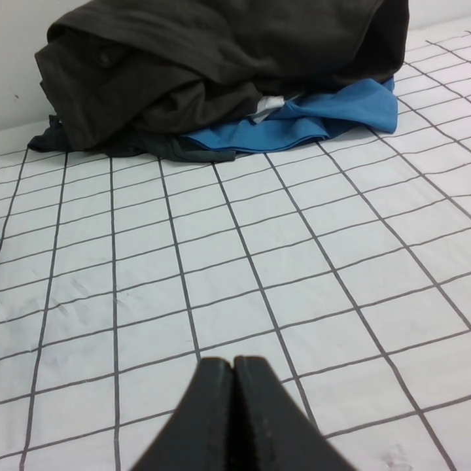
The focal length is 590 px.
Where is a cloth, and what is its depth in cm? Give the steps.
Location: (321, 115)
Endpoints: (186, 137), (397, 102)
Size in pixels = sqrt((397 - 186)**2 + (137 - 102)**2) = 214 px
True size ~ 19.6 cm
Depth = focal length * true size / size in pixels = 590 * 19.6 / 214 = 54.0 cm
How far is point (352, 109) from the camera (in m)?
0.52
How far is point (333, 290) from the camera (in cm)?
35.8
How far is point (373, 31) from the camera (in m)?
0.55
